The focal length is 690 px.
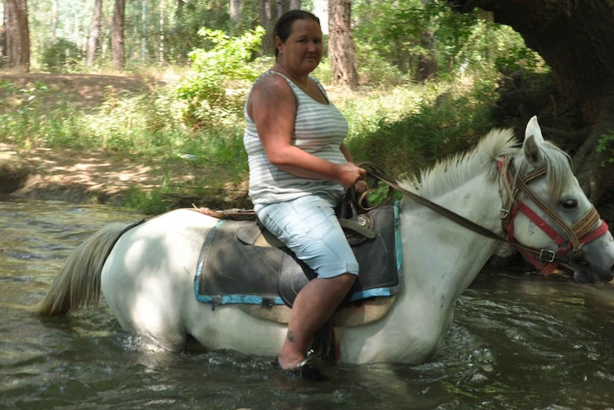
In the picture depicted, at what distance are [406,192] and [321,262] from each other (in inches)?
29.2

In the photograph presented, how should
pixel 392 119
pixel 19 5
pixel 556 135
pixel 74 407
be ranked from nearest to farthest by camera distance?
pixel 74 407
pixel 556 135
pixel 392 119
pixel 19 5

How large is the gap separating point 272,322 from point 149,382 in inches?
33.1

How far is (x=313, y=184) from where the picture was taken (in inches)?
165

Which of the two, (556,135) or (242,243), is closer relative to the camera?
(242,243)

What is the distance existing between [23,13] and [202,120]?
8.43 metres

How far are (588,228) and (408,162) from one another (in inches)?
232

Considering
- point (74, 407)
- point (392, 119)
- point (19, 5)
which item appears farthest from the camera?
point (19, 5)

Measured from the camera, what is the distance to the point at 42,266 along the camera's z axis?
277 inches

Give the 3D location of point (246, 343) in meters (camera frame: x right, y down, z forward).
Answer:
(-0.38, 0.86, 4.28)

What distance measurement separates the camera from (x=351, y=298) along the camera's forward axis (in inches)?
162

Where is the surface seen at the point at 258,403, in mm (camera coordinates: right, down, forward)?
(-283, 1159, 4004)

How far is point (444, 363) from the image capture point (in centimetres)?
467

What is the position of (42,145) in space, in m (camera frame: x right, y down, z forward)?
(-5.16, -1.16, 13.61)

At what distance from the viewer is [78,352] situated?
4681mm

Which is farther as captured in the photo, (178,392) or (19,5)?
(19,5)

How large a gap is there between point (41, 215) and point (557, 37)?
7091 millimetres

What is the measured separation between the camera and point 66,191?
37.4ft

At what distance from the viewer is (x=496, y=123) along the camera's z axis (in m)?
9.60

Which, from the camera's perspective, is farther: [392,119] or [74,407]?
[392,119]

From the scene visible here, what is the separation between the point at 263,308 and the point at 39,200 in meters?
7.90

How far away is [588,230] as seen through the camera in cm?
390

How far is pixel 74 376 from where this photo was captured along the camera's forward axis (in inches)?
169
